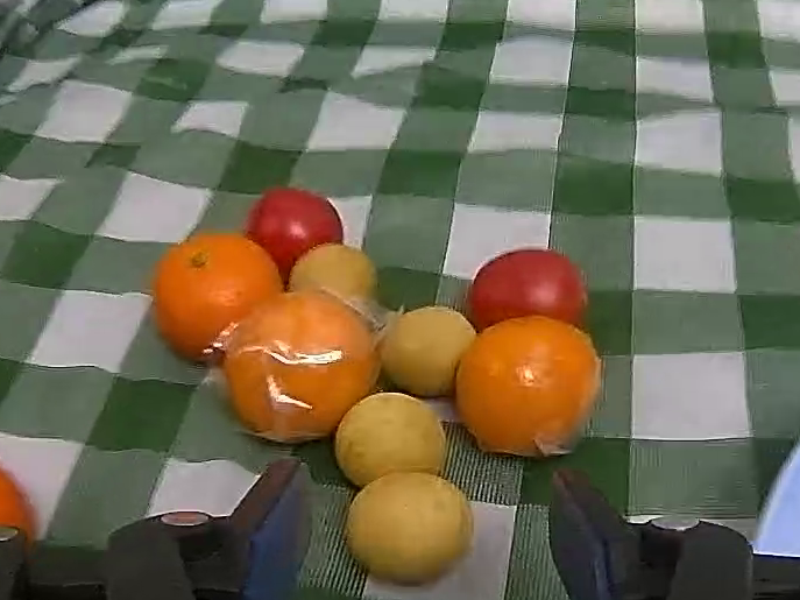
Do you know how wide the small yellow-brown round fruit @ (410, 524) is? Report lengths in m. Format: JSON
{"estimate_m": 0.03}
